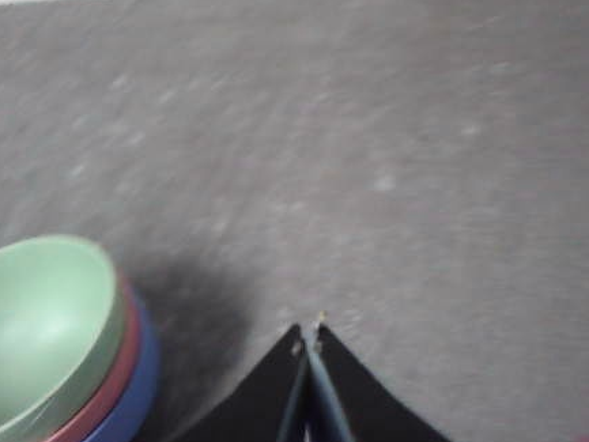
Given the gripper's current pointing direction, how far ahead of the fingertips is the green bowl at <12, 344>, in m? 0.256m
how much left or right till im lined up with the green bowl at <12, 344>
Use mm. left 207mm
